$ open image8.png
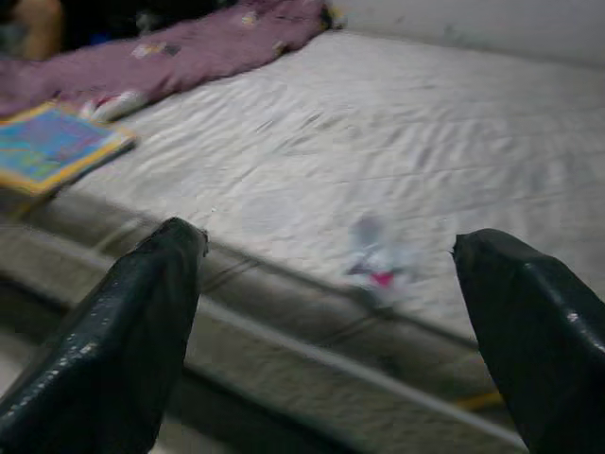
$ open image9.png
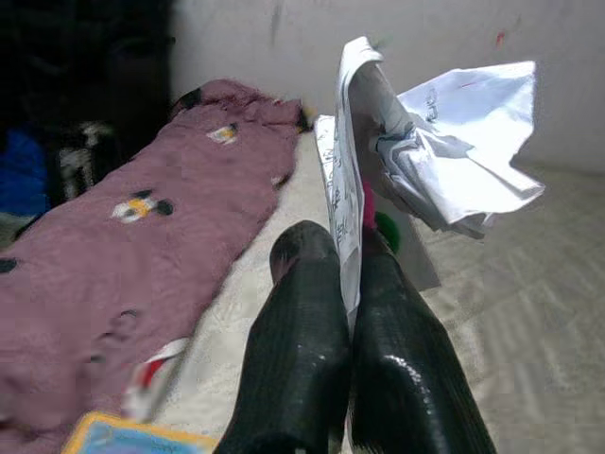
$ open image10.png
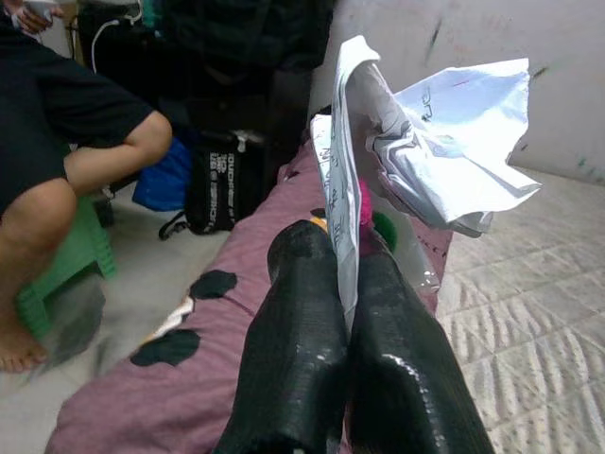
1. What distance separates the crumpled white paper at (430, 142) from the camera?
4.3 in
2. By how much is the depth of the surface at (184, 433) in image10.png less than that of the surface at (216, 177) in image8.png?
5.0 in
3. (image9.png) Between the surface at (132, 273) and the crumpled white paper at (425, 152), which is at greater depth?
the surface at (132, 273)
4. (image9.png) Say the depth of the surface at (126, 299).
24.5 in
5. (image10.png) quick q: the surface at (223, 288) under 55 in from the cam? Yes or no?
yes
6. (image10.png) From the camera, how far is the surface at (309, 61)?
43.6 in
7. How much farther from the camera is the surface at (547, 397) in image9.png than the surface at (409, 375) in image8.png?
8.4 in
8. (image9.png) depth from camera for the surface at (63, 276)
25.6 in
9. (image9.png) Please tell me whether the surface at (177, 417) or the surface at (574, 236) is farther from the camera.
the surface at (574, 236)
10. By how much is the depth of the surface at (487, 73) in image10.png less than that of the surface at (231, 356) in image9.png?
18.1 in
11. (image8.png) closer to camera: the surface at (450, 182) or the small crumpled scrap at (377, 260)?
the small crumpled scrap at (377, 260)
